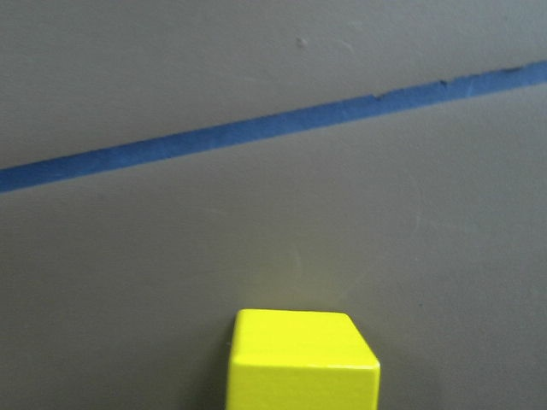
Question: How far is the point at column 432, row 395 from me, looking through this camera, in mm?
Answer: 185 millimeters

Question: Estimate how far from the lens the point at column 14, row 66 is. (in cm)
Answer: 17 centimeters

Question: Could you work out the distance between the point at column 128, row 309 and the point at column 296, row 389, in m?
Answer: 0.09 meters

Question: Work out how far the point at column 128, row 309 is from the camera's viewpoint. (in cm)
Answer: 18 centimeters

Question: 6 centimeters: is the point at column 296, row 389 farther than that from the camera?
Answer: Yes

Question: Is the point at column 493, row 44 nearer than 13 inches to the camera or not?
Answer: Yes

